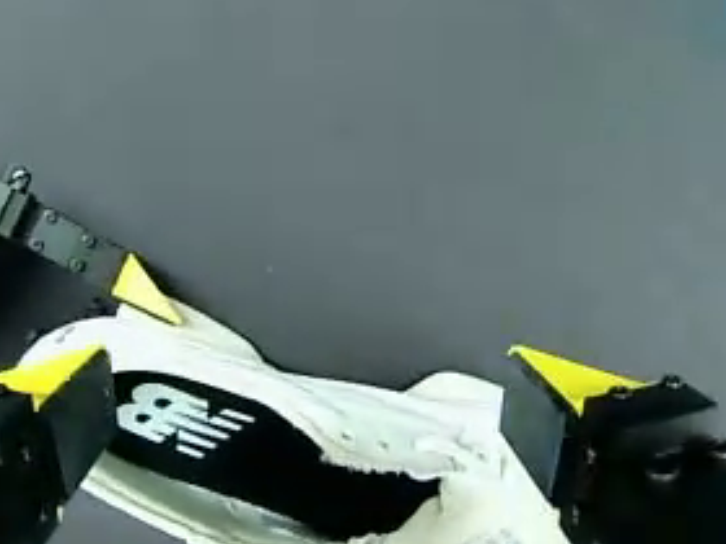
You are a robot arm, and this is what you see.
When the spot at pixel (447, 224) and the spot at pixel (159, 483) are compared by distance to the camera, the closer is the spot at pixel (159, 483).
The distance from the camera to the spot at pixel (172, 130) is 270 millimetres.
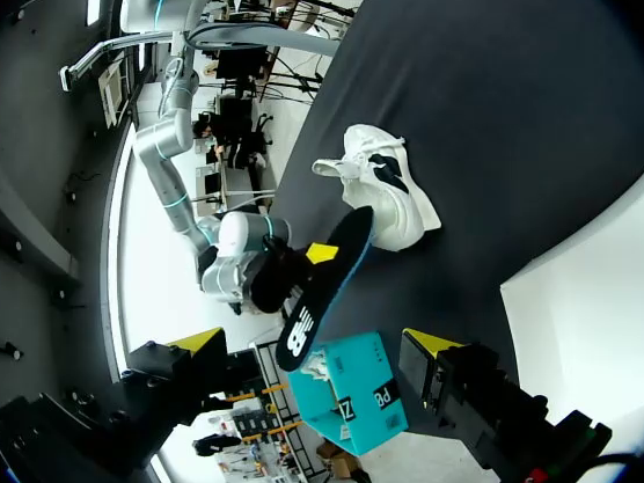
When the spot at pixel (124, 129) and the spot at pixel (336, 409) are compared by distance to the camera, the closer is the spot at pixel (336, 409).
The distance from the camera to the spot at pixel (282, 448) is 2165 millimetres.
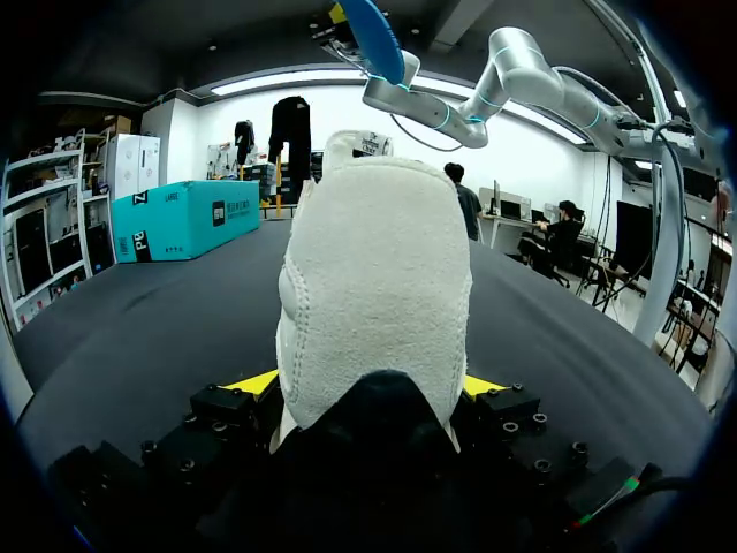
When the spot at pixel (442, 324) and the spot at pixel (486, 187) are compared by distance to the camera, the closer is the spot at pixel (442, 324).
The distance from the camera to the spot at pixel (222, 303) is 234 millimetres.
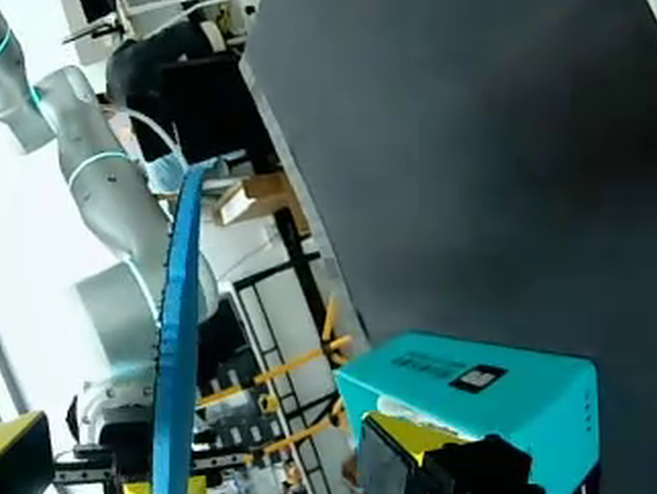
When the spot at pixel (274, 484) and the spot at pixel (433, 3) are compared by distance to the camera, the closer is the spot at pixel (433, 3).
The distance from the camera to the spot at pixel (339, 60) is 619 millimetres.
